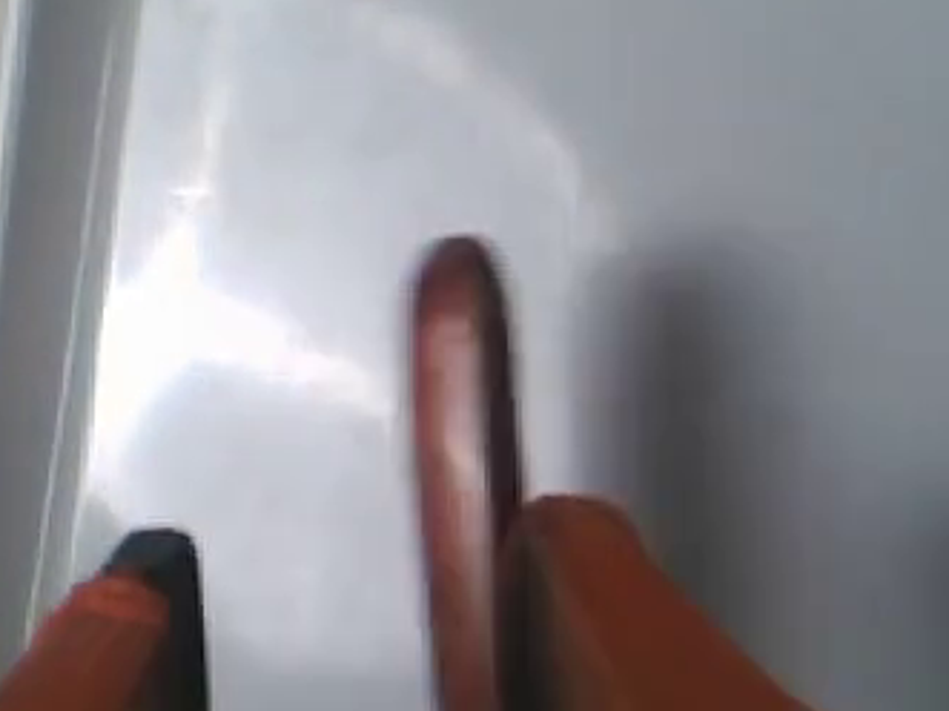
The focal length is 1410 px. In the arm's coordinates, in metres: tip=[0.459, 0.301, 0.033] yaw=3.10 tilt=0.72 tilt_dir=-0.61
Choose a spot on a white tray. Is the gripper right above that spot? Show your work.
White tray: at (815, 7)
Where the gripper would land: (605, 557)
Error right in the picture: about 0.023 m
Error up in the picture: about 0.060 m
Picture right, in the arm's axes = (cos(yaw), sin(yaw)) = (cos(3.10), sin(3.10)) = (-0.999, 0.042)
Picture up, in the arm's axes = (-sin(yaw), cos(yaw)) = (-0.042, -0.999)
Move = error right * picture right + error up * picture up = 0.023 * (-0.999, 0.042) + 0.060 * (-0.042, -0.999) = (-0.025, -0.059) m
New position = tip + move = (0.459, 0.301) + (-0.025, -0.059) = (0.434, 0.242) m
Length of the move = sqrt((-0.025)^2 + (-0.059)^2) = 0.064 m
Lined up (within 0.02 m)? 0.064 >= 0.02, so no
